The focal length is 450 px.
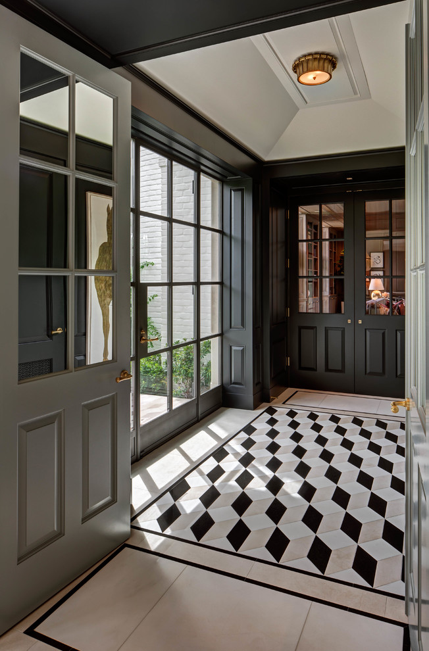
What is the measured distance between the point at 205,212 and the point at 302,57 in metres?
1.60

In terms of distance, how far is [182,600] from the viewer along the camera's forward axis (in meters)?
1.89

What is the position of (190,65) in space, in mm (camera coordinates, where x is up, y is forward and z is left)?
(1723, 3010, 159)

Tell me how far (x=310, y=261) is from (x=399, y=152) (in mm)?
1578

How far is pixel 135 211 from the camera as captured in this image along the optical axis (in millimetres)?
3238

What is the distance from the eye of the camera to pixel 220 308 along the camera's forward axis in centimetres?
480

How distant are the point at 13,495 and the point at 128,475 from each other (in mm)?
700

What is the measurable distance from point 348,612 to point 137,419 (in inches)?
75.3

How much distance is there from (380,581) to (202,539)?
2.83 ft

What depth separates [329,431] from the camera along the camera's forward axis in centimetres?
404

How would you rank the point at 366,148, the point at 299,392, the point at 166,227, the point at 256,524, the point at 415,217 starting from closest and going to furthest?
the point at 415,217, the point at 256,524, the point at 166,227, the point at 366,148, the point at 299,392

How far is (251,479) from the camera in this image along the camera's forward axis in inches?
120

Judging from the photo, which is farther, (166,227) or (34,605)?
(166,227)

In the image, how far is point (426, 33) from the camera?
1036mm

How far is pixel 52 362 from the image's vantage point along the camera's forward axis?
1.89m

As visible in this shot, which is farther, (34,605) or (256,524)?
(256,524)

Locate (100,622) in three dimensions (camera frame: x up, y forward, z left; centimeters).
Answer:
(-115, 176, 44)

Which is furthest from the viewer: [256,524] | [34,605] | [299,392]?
[299,392]

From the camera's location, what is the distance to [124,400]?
2.28 meters

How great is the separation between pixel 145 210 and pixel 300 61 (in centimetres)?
151

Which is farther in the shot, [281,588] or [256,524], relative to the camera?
[256,524]

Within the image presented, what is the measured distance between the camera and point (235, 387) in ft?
15.6

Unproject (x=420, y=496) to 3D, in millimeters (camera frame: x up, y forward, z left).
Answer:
(-469, 1250, -567)
